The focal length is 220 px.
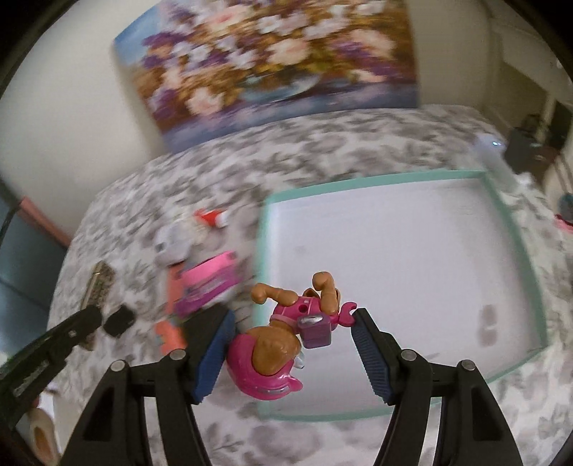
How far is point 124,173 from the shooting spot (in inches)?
22.96

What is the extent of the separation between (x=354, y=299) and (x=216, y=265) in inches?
5.63

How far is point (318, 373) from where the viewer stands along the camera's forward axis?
0.583 feet

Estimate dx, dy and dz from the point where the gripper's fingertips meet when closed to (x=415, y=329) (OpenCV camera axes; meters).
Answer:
(0.115, 0.034, 0.041)

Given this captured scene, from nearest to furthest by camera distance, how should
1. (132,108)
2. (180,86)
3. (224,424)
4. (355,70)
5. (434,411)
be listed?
(434,411) < (224,424) < (355,70) < (180,86) < (132,108)

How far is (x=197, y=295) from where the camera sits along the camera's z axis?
0.209 m

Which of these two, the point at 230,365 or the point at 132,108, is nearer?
the point at 230,365

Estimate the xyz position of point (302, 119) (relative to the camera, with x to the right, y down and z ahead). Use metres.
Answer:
(0.024, -0.268, 0.385)

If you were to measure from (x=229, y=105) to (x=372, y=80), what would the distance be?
11.73 inches

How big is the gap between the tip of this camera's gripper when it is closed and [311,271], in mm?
102

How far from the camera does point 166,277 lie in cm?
28.1

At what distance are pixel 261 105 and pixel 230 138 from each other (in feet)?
0.321

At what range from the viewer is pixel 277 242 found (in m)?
0.255

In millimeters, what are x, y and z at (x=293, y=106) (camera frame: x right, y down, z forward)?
(7, -296, 377)

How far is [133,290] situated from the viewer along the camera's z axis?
0.955 feet

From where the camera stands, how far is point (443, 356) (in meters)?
0.150

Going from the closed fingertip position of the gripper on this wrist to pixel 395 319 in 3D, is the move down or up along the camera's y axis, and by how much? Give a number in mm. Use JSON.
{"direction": "down", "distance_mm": 25}

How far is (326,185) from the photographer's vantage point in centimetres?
24.2

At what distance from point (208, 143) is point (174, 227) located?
0.285 metres

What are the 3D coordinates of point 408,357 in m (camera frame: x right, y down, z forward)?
(0.046, 0.041, 0.069)

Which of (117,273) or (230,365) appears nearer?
(230,365)

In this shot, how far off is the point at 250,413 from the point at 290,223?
0.711ft

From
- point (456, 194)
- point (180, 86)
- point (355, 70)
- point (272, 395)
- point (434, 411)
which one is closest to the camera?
point (272, 395)

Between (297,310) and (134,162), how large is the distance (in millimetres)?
760

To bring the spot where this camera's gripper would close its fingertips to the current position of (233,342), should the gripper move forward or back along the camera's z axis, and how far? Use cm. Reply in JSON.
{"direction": "back", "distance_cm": 3.1}

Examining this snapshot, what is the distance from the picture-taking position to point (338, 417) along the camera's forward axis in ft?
0.504
